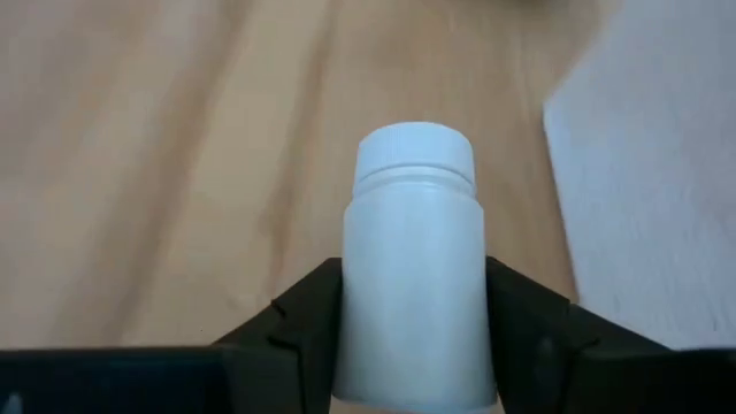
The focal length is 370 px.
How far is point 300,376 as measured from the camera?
0.063 m

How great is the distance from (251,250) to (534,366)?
0.370 ft

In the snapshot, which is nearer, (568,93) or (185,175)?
(185,175)

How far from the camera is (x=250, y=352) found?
0.044m

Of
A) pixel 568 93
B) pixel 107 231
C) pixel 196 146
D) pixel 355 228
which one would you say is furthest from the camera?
pixel 568 93

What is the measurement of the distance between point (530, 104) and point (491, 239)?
9.2cm

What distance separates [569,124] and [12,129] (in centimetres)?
24.7

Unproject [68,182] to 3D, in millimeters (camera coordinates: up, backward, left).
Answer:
(10, -146, 119)

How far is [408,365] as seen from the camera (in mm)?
75

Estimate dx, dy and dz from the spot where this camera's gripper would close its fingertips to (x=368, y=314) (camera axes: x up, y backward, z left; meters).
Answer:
(-0.005, 0.028, 0.011)

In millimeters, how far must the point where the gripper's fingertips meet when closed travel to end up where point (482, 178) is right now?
97

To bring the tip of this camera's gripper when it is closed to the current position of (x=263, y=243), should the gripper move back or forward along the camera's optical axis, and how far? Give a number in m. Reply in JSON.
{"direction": "forward", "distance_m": 0.043}

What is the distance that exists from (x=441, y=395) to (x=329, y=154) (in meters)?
0.123

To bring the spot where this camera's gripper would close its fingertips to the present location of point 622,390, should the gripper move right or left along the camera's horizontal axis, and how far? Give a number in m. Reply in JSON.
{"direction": "right", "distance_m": 0.023}

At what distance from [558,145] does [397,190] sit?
14.2 centimetres

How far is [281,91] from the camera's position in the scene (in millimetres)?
183

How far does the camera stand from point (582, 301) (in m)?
0.168

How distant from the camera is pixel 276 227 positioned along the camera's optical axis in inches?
6.14

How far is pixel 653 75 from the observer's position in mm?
139

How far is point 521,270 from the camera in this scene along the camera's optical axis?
17.2cm

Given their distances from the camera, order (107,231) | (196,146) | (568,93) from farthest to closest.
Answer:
(568,93) > (196,146) > (107,231)

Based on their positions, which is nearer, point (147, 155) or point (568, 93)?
point (147, 155)

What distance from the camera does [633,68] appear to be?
0.149m

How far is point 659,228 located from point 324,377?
13.0 centimetres

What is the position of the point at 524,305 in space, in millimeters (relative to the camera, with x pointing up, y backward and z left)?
(-19, -74, -31)

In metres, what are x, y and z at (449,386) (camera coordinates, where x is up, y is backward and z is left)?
(-0.035, -0.073, -0.016)

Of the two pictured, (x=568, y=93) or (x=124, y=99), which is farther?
(x=568, y=93)
